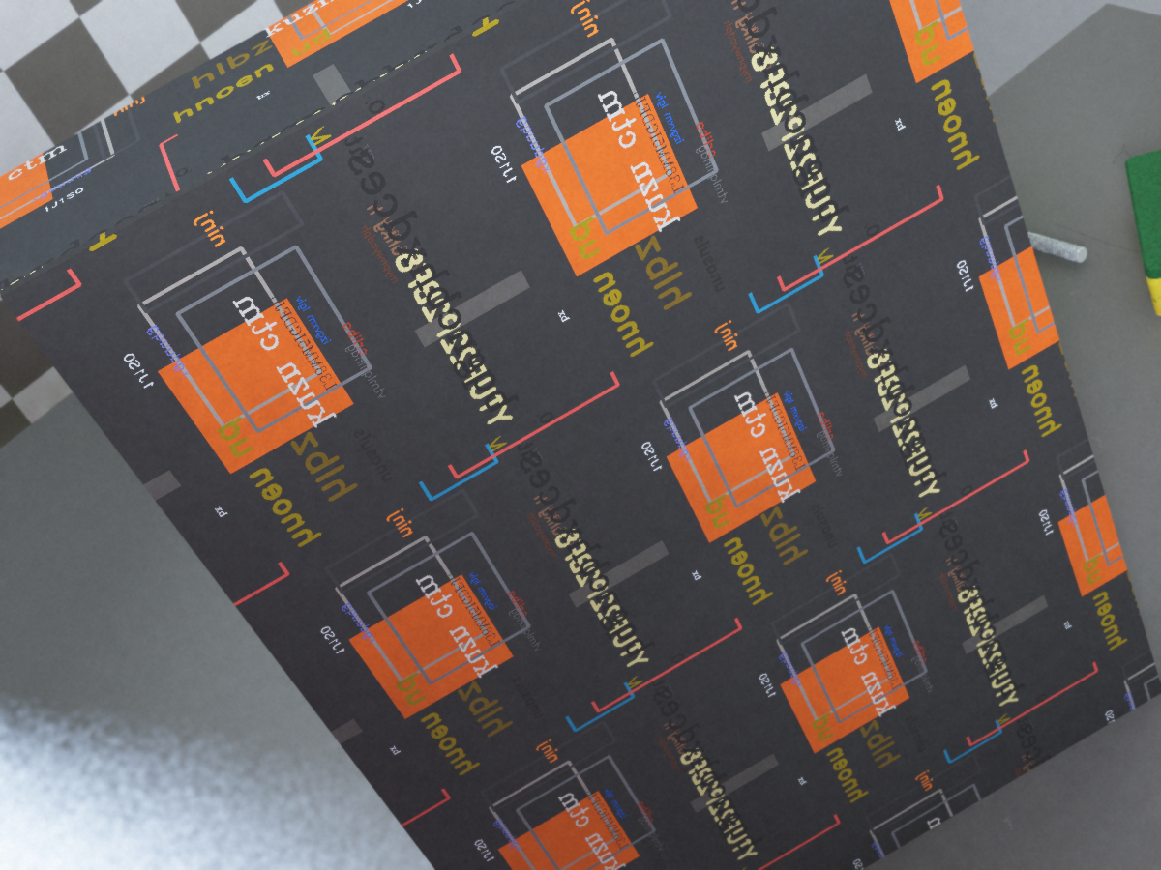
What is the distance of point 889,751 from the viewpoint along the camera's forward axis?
19.16 inches

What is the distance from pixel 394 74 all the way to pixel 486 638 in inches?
5.57

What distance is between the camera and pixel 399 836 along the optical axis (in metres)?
0.593

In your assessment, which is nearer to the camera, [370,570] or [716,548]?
[370,570]

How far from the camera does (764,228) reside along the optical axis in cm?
38.7

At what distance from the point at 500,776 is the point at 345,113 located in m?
0.180

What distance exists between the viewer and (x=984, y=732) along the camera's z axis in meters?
0.496

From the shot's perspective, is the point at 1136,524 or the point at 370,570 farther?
the point at 1136,524

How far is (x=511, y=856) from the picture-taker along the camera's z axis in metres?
0.459

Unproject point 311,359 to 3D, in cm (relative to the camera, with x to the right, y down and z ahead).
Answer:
(-5.5, -1.6, 36.6)

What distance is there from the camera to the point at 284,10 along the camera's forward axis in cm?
96.2

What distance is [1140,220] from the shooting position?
0.633m

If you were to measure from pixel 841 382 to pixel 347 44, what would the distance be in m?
0.139

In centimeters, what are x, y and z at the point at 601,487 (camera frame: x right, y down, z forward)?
(0.5, 1.2, 40.8)

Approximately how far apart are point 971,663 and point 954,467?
0.067 metres

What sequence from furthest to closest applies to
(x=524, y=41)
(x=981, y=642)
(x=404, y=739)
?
(x=981, y=642), (x=404, y=739), (x=524, y=41)

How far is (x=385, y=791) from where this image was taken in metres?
0.433

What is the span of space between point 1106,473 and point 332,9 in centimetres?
32.4

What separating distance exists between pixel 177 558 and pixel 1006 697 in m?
0.396

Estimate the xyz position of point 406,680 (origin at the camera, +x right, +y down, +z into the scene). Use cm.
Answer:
(-4.1, 5.8, 41.8)

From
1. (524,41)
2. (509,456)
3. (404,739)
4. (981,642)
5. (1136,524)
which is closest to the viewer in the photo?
(524,41)

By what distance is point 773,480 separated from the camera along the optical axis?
42.4 centimetres
